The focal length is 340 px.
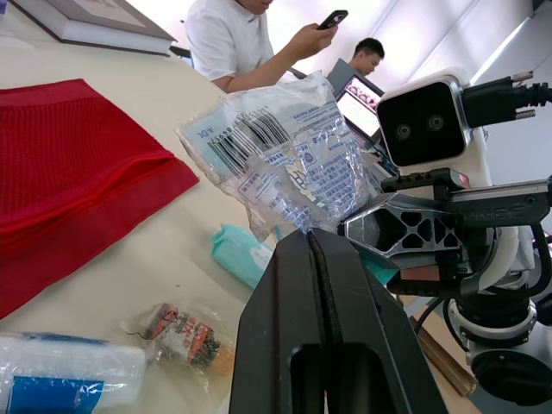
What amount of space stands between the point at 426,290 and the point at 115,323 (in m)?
0.178

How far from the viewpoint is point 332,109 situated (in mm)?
127

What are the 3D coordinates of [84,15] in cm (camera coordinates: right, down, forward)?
(-31.2, -30.8, 53.9)

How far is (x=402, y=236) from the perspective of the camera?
12.6 centimetres

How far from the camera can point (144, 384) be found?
0.185m

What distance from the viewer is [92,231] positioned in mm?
241

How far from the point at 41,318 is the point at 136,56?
0.497 metres

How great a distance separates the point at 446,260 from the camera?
0.474 feet

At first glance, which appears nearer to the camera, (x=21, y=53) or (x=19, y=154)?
(x=19, y=154)

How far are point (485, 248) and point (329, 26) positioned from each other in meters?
0.920

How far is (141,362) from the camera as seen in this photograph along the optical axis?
0.640ft

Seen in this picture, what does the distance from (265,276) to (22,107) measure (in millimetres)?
335

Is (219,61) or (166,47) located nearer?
(166,47)

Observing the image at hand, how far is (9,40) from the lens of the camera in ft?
1.269

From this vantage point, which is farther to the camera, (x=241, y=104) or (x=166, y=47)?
(x=166, y=47)

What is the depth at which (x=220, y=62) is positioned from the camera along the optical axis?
38.56 inches

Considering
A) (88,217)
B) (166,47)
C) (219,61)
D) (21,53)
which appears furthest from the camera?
(219,61)

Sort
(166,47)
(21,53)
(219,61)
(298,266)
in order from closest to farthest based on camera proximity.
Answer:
(298,266) < (21,53) < (166,47) < (219,61)

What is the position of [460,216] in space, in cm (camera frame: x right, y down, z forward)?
(7.9, 0.5, 14.6)

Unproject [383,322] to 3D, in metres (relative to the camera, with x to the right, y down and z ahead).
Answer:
(0.019, 0.021, 0.061)

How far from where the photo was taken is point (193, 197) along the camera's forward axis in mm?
351

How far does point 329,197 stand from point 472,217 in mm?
71

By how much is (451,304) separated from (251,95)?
272 millimetres
